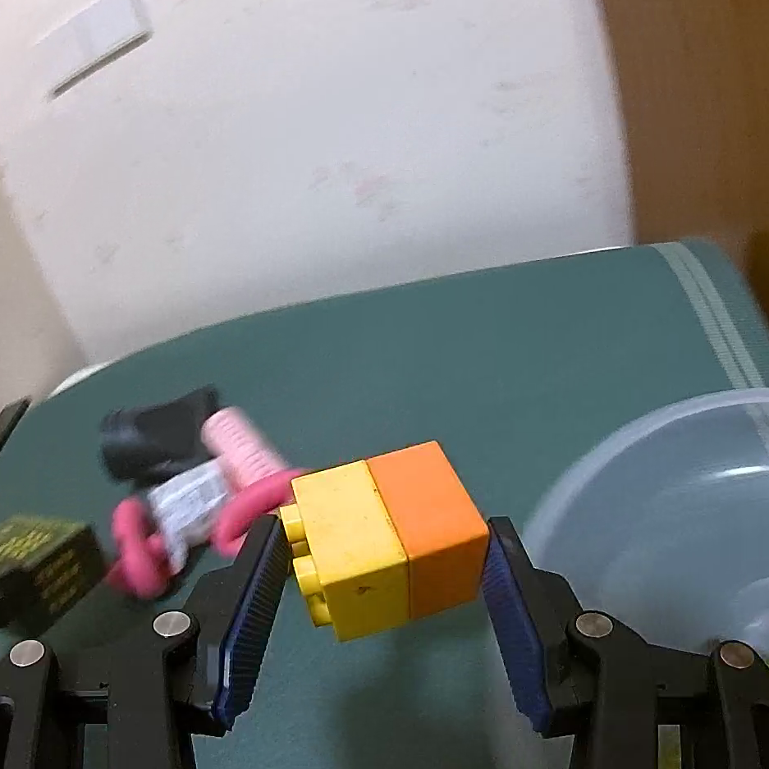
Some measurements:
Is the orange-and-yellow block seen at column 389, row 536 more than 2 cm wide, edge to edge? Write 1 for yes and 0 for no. 1
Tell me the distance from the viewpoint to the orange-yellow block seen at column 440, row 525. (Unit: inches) approximately 4.4 in
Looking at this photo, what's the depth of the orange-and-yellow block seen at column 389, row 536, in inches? approximately 4.4 in
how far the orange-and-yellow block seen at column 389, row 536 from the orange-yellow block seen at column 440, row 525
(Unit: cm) approximately 1.2 cm
